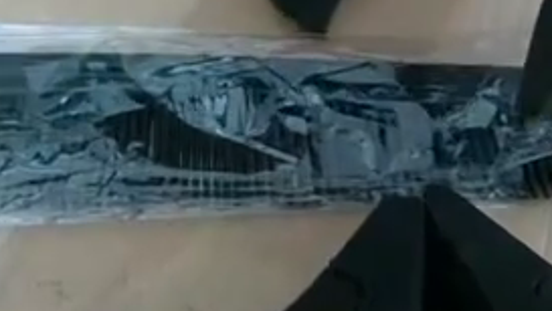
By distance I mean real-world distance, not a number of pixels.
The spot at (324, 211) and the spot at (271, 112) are 22 mm apart.
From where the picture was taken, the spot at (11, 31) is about 131 mm away.
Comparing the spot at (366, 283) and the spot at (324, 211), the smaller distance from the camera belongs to the spot at (366, 283).
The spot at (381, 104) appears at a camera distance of 134 mm.
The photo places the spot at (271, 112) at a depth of 131 mm.
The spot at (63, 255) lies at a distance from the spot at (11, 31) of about 46 mm.
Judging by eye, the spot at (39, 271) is 116 mm from the camera.
